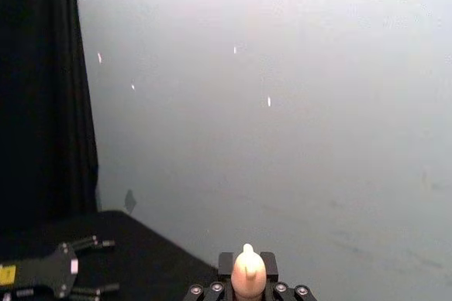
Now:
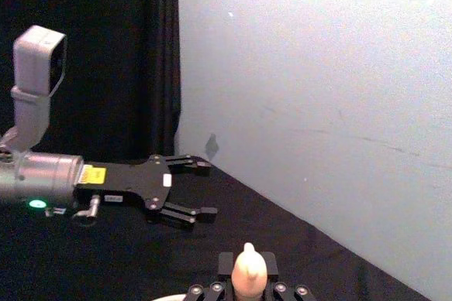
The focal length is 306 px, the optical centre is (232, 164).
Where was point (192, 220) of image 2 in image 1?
[97, 300]
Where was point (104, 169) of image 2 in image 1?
[14, 268]
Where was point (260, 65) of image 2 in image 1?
[161, 133]
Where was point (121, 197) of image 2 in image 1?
[32, 291]
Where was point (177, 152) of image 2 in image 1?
[100, 204]
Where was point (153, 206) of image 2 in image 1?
[61, 294]
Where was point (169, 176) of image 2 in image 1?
[76, 261]
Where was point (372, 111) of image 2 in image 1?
[245, 178]
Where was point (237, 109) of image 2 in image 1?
[148, 169]
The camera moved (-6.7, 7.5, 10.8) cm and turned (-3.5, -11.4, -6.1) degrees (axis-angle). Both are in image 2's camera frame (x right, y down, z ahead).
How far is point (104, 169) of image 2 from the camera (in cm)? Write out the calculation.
In image 1: (14, 268)
Lens distortion: small
With the camera's turn undone = (14, 268) rotated by (3.5, 11.4, 6.1) degrees = (90, 220)
Parallax in y = 220 - 169 = 51 px
Pixels from centre = 220 - 164 = 56 px
Depth = (focal length * move down - pixels from centre * move ahead) / parallax = (306 * 7.5 - 56 * 10.8) / 51 = (2295 - 604.8) / 51 = 1690.2 / 51 = 33.1 cm
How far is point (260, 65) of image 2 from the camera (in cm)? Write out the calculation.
In image 1: (161, 133)
Lens distortion: small
With the camera's turn undone = (161, 133) rotated by (3.5, 11.4, 6.1) degrees = (227, 111)
Parallax in y = 111 - 65 = 46 px
Pixels from centre = 111 - 164 = -53 px
Depth = (focal length * move down - pixels from centre * move ahead) / parallax = (306 * 7.5 - (-53) * 10.8) / 46 = (2295 - (-572.4)) / 46 = 2867.4 / 46 = 62.3 cm
